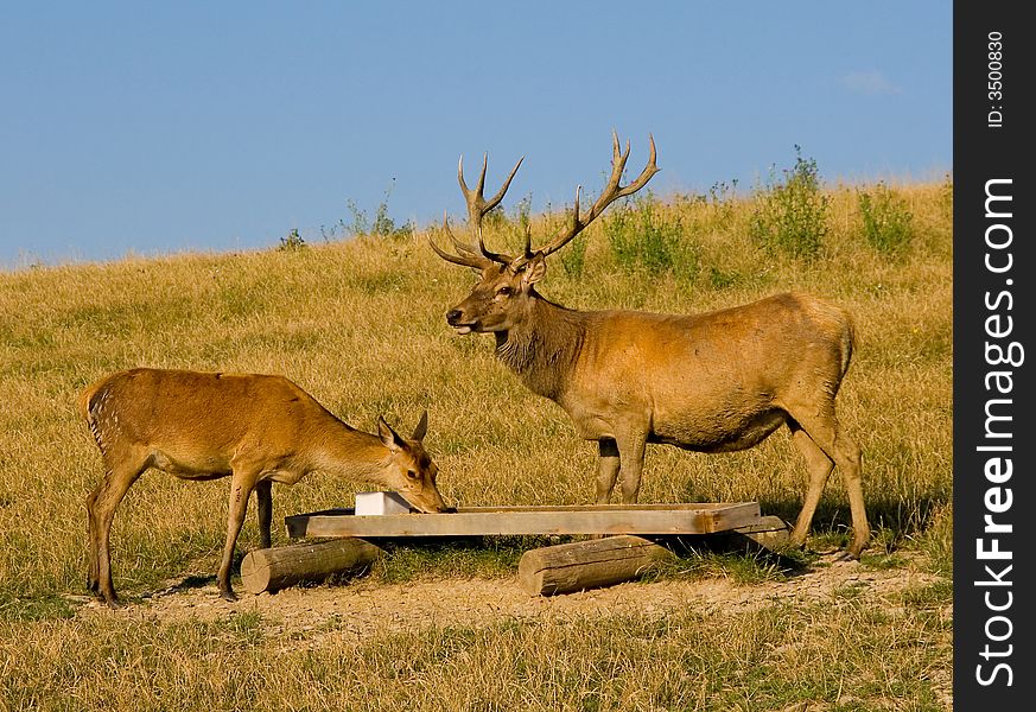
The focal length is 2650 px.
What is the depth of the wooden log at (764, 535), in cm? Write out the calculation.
Opposite edges: (731, 538), (790, 538)
Physical size ≈ 39.9 cm
Size in the image = 790 - 731 = 59 px
Distance = focal length * physical size / size in the image = 2650 * 39.9 / 59 = 1792.1 cm
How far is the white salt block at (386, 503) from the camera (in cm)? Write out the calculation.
Opposite edges: (354, 508), (411, 506)
Physical size ≈ 40.5 cm
Size in the image = sqrt((411 - 354)^2 + (508 - 506)^2) = 57 px
Distance = focal length * physical size / size in the image = 2650 * 40.5 / 57 = 1882.9 cm
